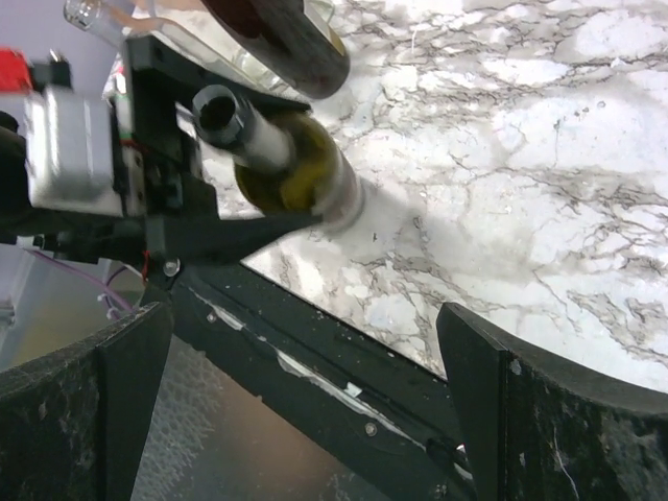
The sideways direction that takes the gripper away from the bottle at (295, 176) is right.
The bottle at (295, 176) is the target; the vertical direction the label at (330, 31) needs to travel in the image is down.
the depth move for the label at (330, 31) to reach the bottle at (295, 176), relative to the camera, is closer
Direction to move the gripper sideways, away from the label at (330, 31): left.
